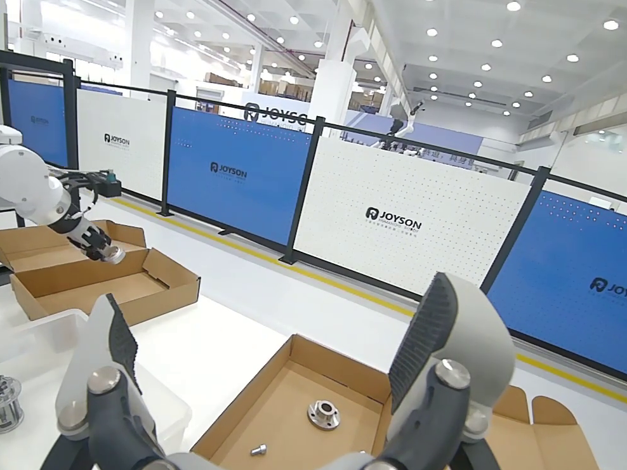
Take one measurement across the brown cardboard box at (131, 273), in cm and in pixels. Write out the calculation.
Physical size ≈ 44.2 cm
Edges: (8, 266), (198, 277)
Apparent size = √((198 - 8)² + (277 - 266)²) = 190 px
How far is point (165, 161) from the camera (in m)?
1.930
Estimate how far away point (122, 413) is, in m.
0.072
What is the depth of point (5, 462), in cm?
34.3
